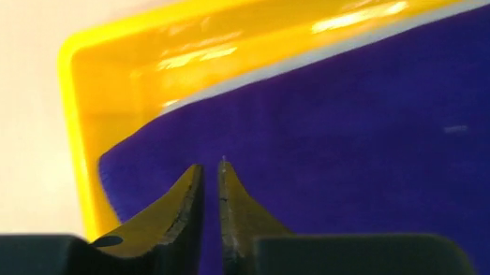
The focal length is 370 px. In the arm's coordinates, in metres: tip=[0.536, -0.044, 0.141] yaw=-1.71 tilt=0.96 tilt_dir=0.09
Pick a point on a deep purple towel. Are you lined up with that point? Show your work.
Deep purple towel: at (393, 135)
Going straight down, the gripper lands at: (249, 163)
Offset right in the picture ≈ 0.075 m
Offset up in the picture ≈ 0.015 m
Picture right, in the arm's axes = (cos(yaw), sin(yaw)) = (cos(-1.71), sin(-1.71)) = (-0.139, -0.990)
Picture up, in the arm's axes = (-sin(yaw), cos(yaw)) = (0.990, -0.139)
Move = offset right × picture right + offset up × picture up = 0.075 × (-0.139, -0.990) + 0.015 × (0.990, -0.139) = (0.004, -0.076) m
Goal = tip + move = (0.536, -0.044) + (0.004, -0.076) = (0.540, -0.120) m
Length of the move = √(0.004² + (-0.076)²) = 0.076 m
Lined up (within 0.02 m)? 0.076 ≥ 0.02, so no
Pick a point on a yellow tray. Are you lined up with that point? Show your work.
Yellow tray: at (129, 67)
Going straight down, the gripper lands at: (249, 163)
Offset right in the picture ≈ -0.086 m
Offset up in the picture ≈ 0.064 m
Picture right, in the arm's axes = (cos(yaw), sin(yaw)) = (cos(-1.71), sin(-1.71)) = (-0.139, -0.990)
Picture up, in the arm's axes = (-sin(yaw), cos(yaw)) = (0.990, -0.139)
Move = offset right × picture right + offset up × picture up = -0.086 × (-0.139, -0.990) + 0.064 × (0.990, -0.139) = (0.075, 0.076) m
Goal = tip + move = (0.536, -0.044) + (0.075, 0.076) = (0.611, 0.032) m
Length of the move = √(0.075² + 0.076²) = 0.107 m
Lined up (within 0.02 m)? 0.107 ≥ 0.02, so no
